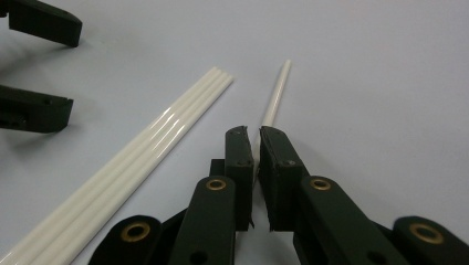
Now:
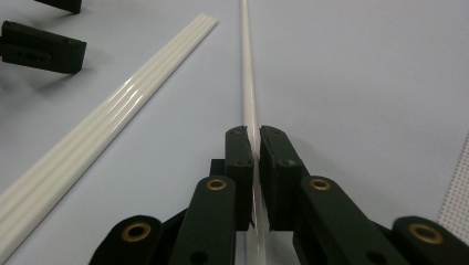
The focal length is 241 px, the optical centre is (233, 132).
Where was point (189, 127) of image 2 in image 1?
hidden
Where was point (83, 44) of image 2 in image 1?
[69, 102]
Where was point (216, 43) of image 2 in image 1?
[228, 111]
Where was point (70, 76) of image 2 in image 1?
[52, 134]
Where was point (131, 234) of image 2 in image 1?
on the gripper
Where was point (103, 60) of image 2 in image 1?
[94, 115]
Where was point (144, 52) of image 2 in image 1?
[142, 111]
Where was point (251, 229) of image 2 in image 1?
moved
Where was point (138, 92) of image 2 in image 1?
[129, 172]
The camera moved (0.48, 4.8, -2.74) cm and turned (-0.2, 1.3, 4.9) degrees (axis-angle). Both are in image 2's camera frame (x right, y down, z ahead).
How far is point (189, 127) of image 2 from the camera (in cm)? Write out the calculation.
In image 1: hidden, so can't triangulate
Depth ≈ 12.8 cm
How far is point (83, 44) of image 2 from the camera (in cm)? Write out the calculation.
In image 1: (69, 102)
Lens distortion: small
Corrected for the turn = (69, 102) rotated by (0.2, -1.3, -4.9) degrees = (59, 115)
Shift in y = 115 − 44 = 71 px
Pixels from centre = 115 − 132 = -17 px
Depth = (focal length × move down − pixels from centre × move ahead) ÷ shift = (241 × 4.8 − (-17) × (-2.74)) ÷ 71 = (1156.8 − 46.58) ÷ 71 = 1110.22 ÷ 71 = 15.6 cm
